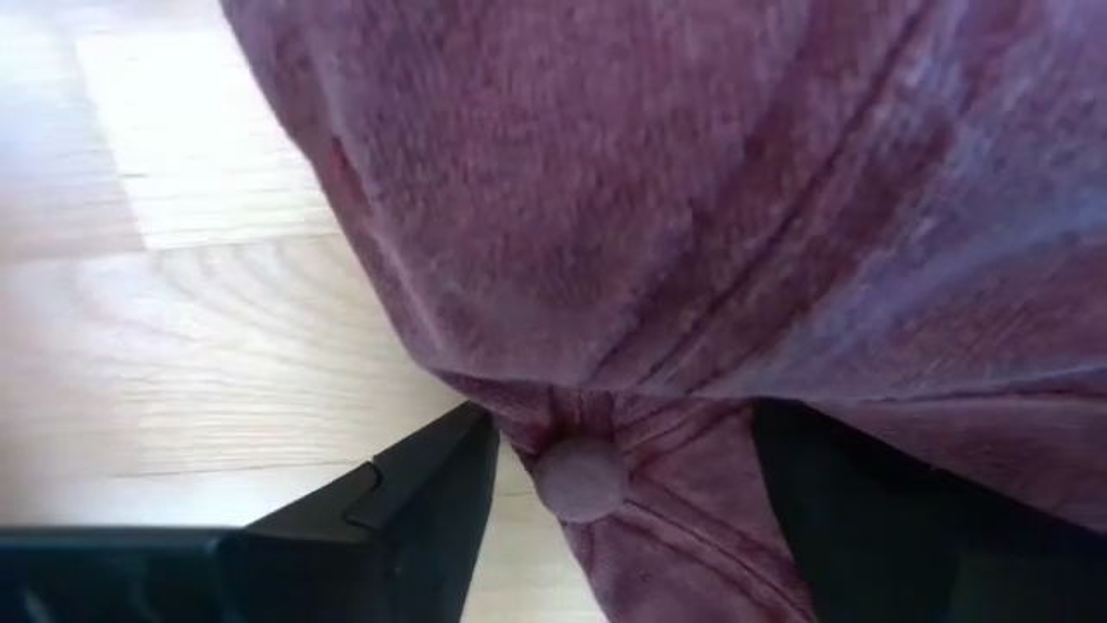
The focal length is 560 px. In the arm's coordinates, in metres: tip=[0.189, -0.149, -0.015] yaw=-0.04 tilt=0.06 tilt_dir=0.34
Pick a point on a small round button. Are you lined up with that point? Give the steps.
Small round button: pixel (582, 478)
Going straight down, the gripper lands at: (610, 415)
Offset right in the picture ~ -0.008 m
Offset up in the picture ~ -0.004 m
Picture right, in the arm's axes = (cos(yaw), sin(yaw)) = (cos(-0.04), sin(-0.04)) = (0.999, -0.040)
Picture up, in the arm's axes = (-sin(yaw), cos(yaw)) = (0.040, 0.999)
Move = offset right * picture right + offset up * picture up = -0.008 * (0.999, -0.040) + (-0.004) * (0.040, 0.999) = (-0.008, -0.004) m
Target = tip + move = (0.189, -0.149) + (-0.008, -0.004) = (0.181, -0.153) m
Length of the move = sqrt((-0.008)**2 + (-0.004)**2) = 0.009 m
Lined up (within 0.02 m)? 0.009 < 0.02, so yes
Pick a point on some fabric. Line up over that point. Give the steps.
Fabric: pixel (697, 205)
Going straight down, the gripper lands at: (610, 415)
Offset right in the picture ~ 0.003 m
Offset up in the picture ~ 0.045 m
Picture right, in the arm's axes = (cos(yaw), sin(yaw)) = (cos(-0.04), sin(-0.04)) = (0.999, -0.040)
Picture up, in the arm's axes = (-sin(yaw), cos(yaw)) = (0.040, 0.999)
Move = offset right * picture right + offset up * picture up = 0.003 * (0.999, -0.040) + 0.045 * (0.040, 0.999) = (0.005, 0.045) m
Target = tip + move = (0.189, -0.149) + (0.005, 0.045) = (0.194, -0.104) m
Length of the move = sqrt(0.005**2 + 0.045**2) = 0.045 m
Lined up before moving (within 0.02 m)? 0.045 >= 0.02, so no
